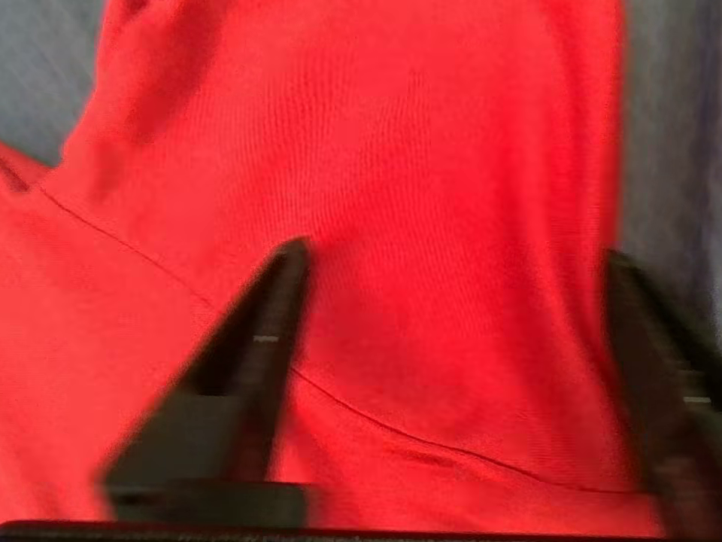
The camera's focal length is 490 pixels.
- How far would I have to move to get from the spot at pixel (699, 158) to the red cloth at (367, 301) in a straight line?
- It's about 8.2 cm.
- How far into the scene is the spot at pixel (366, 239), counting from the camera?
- I'd say 11.5 cm.
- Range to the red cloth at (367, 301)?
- About 11.6 cm from the camera.
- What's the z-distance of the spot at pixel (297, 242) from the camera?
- Depth: 11.3 cm.
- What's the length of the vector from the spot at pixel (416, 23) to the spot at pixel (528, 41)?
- Roughly 2.7 cm in a straight line.
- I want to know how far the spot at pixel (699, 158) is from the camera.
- The spot at pixel (699, 158) sits about 10.1 cm away.
